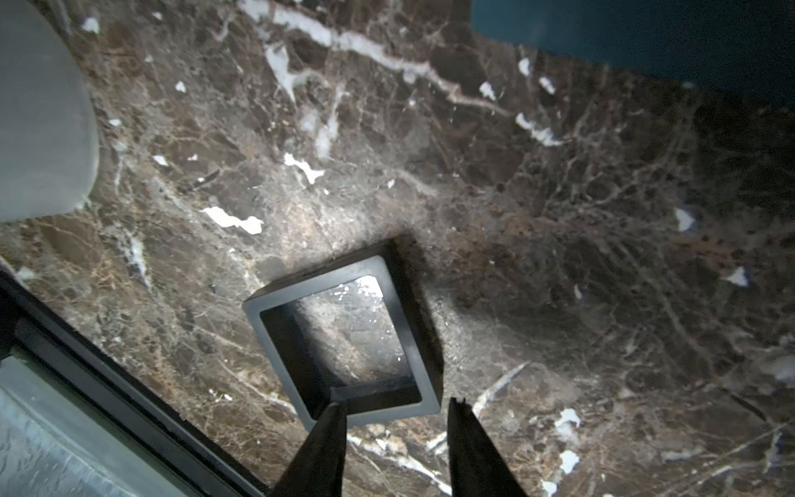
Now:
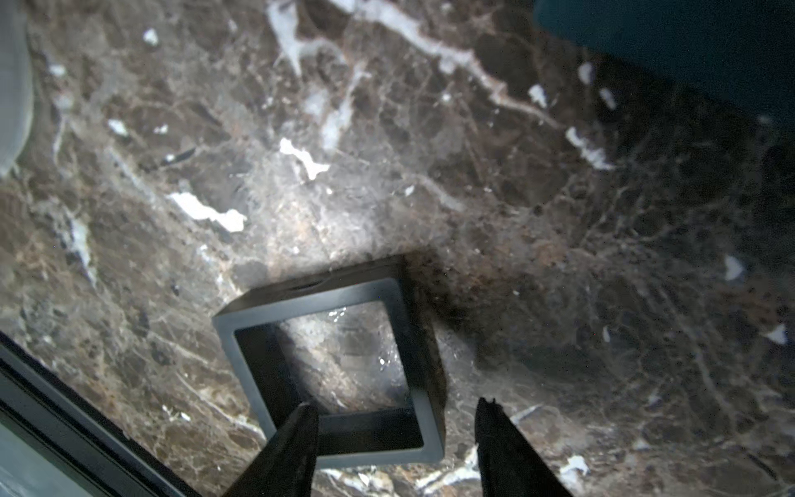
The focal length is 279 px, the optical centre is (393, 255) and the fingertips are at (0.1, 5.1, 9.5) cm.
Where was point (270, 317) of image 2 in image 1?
[284, 299]
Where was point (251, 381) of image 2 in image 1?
[276, 356]
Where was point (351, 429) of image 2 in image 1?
[364, 396]
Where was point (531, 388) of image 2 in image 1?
[517, 347]
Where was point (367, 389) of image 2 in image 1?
[375, 360]
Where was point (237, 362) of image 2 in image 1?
[264, 340]
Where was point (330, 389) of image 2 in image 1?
[344, 363]
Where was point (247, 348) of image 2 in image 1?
[271, 329]
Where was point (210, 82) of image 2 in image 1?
[226, 116]
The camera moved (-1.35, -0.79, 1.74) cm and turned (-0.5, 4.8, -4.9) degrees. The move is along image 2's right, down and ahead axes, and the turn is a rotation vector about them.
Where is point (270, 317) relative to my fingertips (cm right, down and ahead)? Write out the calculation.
In image 1: (284, 299)
Lens distortion: small
Without the rotation = (284, 299) rotated by (0.5, -4.8, 4.9) degrees = (253, 287)
Shift in y = 287 − 317 = -30 px
Pixels from centre = 287 − 255 = 32 px
Depth = (focal length × move down − pixels from centre × move ahead) / shift = (279 × (-0.79) − 32 × 1.74) / (-30) = (-220.41 − 55.68) / (-30) = -276.09 / (-30) = 9.2 cm
Right of the camera ≈ -4.1 cm
Down from the camera ≈ 1.9 cm
Offset = (right, down, depth) − fingertips = (-4.1, 1.9, 9.2) − (0.1, 5.1, 9.5) = (-4.2, -3.2, -0.3) cm
Would closing now pinch that exact spot? no
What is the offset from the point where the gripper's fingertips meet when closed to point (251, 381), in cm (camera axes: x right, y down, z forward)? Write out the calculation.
In image 1: (276, 356)
Lens distortion: small
Without the rotation = (276, 356) rotated by (0.5, -4.8, 4.9) degrees = (239, 346)
Shift in y = 346 − 381 = -35 px
Pixels from centre = 346 − 255 = 91 px
Depth = (focal length × move down − pixels from centre × move ahead) / shift = (279 × (-0.79) − 91 × 1.74) / (-35) = (-220.41 − 158.34) / (-35) = -378.75 / (-35) = 10.8 cm
Right of the camera ≈ -5.5 cm
Down from the camera ≈ 4.6 cm
Offset = (right, down, depth) − fingertips = (-5.5, 4.6, 10.8) − (0.1, 5.1, 9.5) = (-5.6, -0.5, 1.3) cm
Would closing now pinch that exact spot? no
